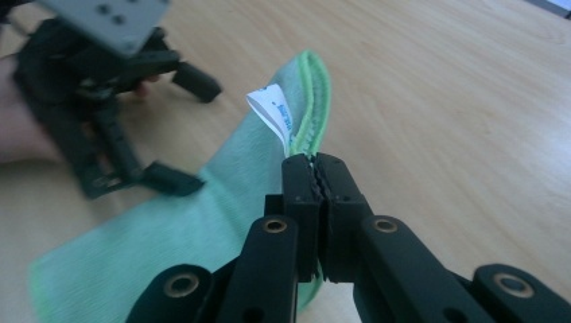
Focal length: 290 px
| the point at <50, 279> or the point at <528, 92> in front | point at <50, 279> |
| the point at <431, 27> z distance from camera (cm) | 33.1 |
| depth of the point at <463, 186> (cm) | 22.5 |
| more distant of the point at <26, 217> / the point at <93, 72> | point at <26, 217> |
| distance camera to the point at <517, 32> (cm) | 32.4 |
| measured distance the point at <431, 27> to the point at <26, 217> (cm) | 42.4 |
